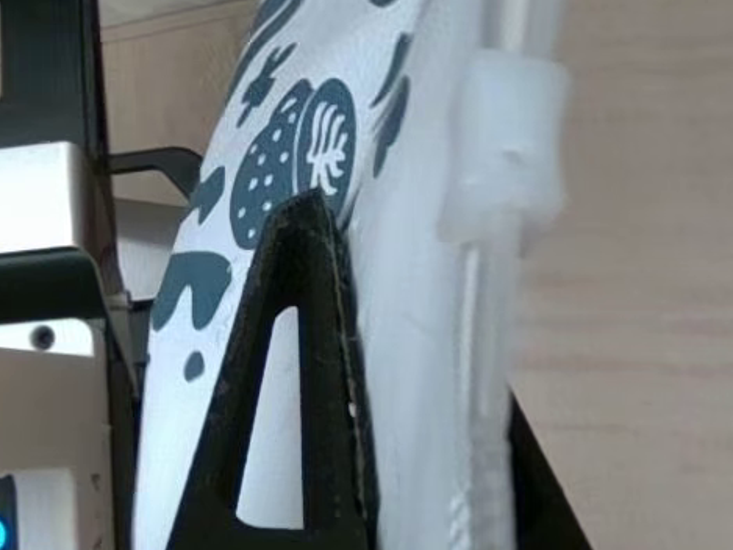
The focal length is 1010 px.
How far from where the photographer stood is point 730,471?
0.271 m

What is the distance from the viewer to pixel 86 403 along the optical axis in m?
0.445

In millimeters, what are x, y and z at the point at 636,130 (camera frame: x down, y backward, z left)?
(-41, -291, -74)

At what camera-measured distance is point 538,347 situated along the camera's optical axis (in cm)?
28.4

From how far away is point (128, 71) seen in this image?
121.9 centimetres

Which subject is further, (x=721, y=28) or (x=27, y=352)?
(x=27, y=352)

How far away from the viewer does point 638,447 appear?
0.275 m

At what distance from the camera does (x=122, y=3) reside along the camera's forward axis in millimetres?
1240

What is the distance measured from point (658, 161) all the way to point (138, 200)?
69.2 centimetres

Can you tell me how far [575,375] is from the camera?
0.281 meters

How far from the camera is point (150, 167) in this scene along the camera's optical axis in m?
0.923

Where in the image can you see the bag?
[407,5]

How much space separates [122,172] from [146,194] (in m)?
0.033

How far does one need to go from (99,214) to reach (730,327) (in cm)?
31.1

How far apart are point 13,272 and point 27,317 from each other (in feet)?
0.093

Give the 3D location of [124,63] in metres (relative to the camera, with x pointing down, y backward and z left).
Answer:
(-0.265, -1.222, 0.303)
